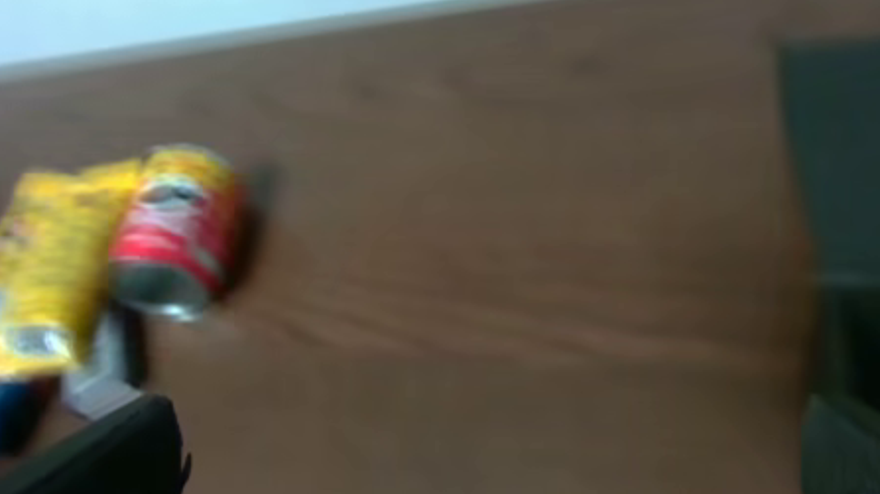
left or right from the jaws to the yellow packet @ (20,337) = left
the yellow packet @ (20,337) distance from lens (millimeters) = 407
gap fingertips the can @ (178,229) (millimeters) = 382
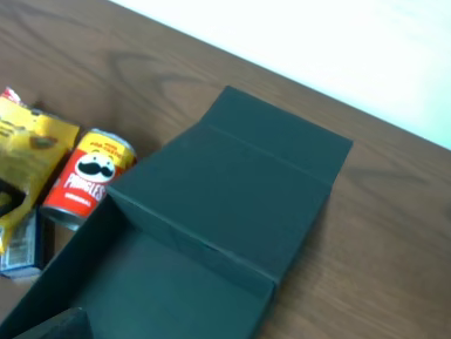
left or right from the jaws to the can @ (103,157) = left
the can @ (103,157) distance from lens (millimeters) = 418
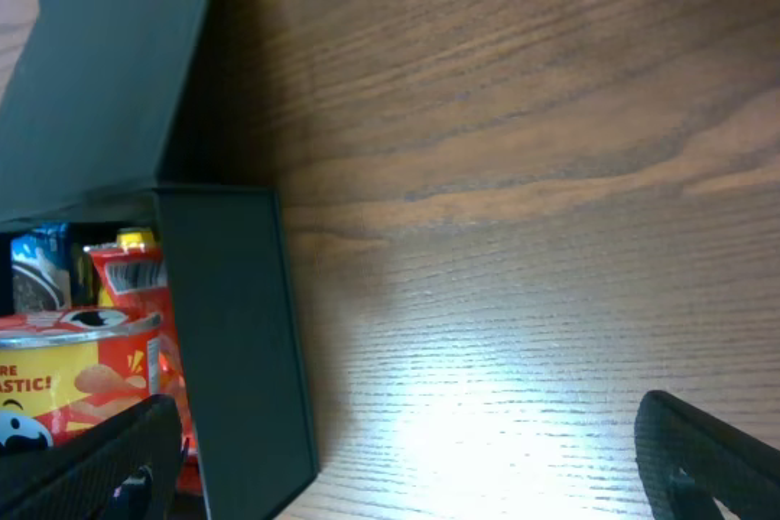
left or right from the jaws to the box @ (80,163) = left
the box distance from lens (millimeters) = 241
